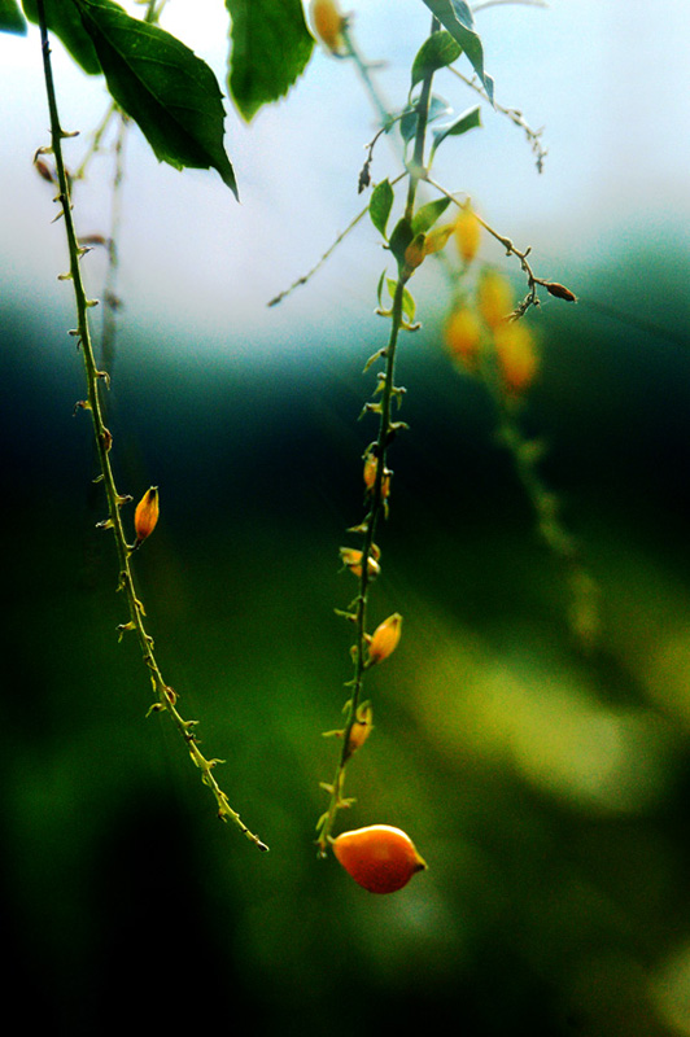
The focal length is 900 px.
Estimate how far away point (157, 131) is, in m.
0.117
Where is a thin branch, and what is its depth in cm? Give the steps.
Pixel: (375, 491)
Endpoints: (323, 854), (433, 18)
Apparent size = sqrt((433 - 323)**2 + (854 - 18)**2) = 843 px
Real size ~ 10.5 cm
Depth = focal length * real size / apparent size = 900 * 10.5 / 843 = 11.2 cm
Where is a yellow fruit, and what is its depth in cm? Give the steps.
Pixel: (379, 857)
Endpoints: (333, 844), (422, 870)
Apparent size = sqrt((422 - 333)**2 + (870 - 844)**2) = 93 px
Real size ~ 1.2 cm
Depth = focal length * real size / apparent size = 900 * 1.2 / 93 = 11.6 cm
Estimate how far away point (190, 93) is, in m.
0.114
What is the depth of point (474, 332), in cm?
17.8
